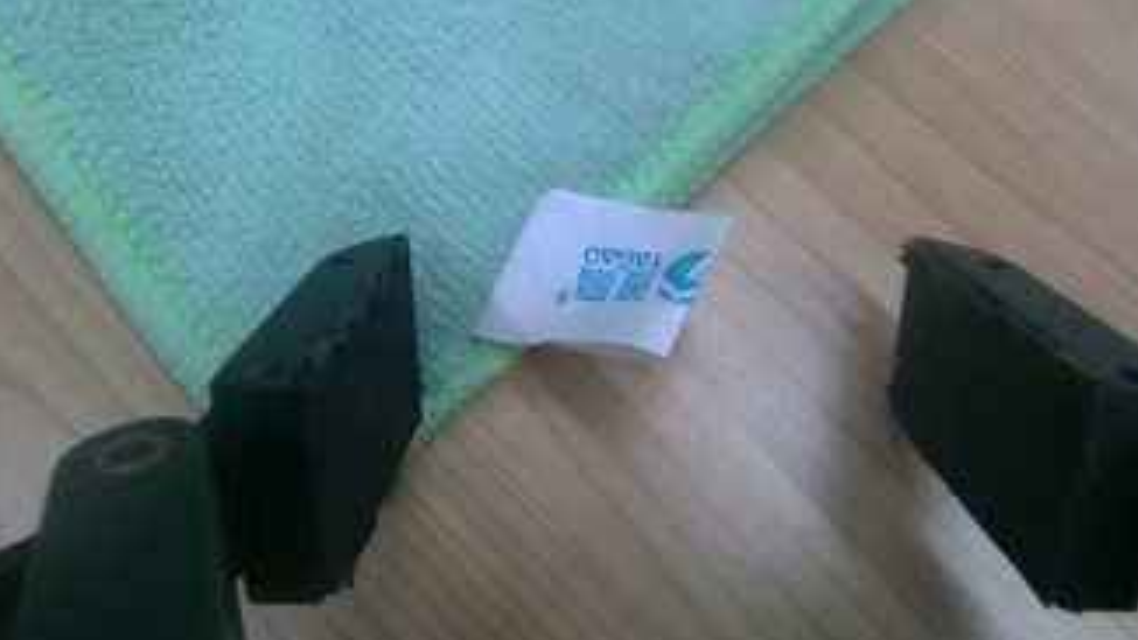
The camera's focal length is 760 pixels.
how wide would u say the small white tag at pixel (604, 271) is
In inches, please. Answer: about 1.0 in
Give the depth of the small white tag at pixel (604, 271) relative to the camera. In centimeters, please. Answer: about 9.0 cm
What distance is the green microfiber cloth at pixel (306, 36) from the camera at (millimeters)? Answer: about 127 mm
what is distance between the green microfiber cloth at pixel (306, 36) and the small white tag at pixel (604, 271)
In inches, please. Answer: about 2.8 in
